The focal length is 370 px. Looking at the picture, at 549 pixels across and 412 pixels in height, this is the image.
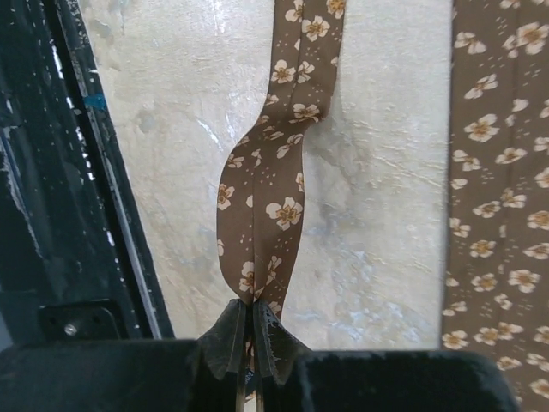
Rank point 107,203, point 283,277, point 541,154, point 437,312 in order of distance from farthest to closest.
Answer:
point 107,203
point 437,312
point 541,154
point 283,277

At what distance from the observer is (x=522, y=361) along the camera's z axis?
0.201 meters

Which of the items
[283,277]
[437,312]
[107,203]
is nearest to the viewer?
[283,277]

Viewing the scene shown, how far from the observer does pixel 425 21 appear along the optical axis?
0.172m

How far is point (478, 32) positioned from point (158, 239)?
204 millimetres

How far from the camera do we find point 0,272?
27.2 cm

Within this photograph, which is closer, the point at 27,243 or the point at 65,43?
the point at 65,43

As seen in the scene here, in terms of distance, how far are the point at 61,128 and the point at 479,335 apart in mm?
273

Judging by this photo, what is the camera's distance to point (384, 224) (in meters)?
0.201

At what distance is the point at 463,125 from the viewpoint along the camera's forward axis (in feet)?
0.581

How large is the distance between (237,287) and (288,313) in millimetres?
102

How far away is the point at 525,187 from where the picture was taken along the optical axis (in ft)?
0.587

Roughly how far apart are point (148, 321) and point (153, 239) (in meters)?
0.064

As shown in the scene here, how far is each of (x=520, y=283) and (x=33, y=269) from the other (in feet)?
1.017

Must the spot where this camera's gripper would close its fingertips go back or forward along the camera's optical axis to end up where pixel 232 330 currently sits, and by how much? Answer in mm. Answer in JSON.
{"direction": "back", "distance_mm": 43}

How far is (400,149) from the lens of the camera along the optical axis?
19.0cm

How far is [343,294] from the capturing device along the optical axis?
218 mm

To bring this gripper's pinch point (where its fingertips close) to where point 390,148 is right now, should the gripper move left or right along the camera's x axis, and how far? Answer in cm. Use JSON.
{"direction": "right", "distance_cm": 6.8}

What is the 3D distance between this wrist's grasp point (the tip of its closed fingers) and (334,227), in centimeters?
8.0

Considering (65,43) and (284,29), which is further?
(65,43)

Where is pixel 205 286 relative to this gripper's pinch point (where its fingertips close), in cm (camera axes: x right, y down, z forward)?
(-3.5, 1.4, 9.4)

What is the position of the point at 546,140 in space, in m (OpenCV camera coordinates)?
(0.121, -0.029, 0.171)

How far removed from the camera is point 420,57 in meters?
0.176

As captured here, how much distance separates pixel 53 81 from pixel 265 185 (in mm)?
169

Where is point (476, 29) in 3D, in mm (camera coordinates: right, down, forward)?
(88, -77, 166)

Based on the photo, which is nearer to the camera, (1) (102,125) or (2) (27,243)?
(1) (102,125)

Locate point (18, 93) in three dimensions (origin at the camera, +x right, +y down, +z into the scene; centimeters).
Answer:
(-16.4, -7.2, 22.9)
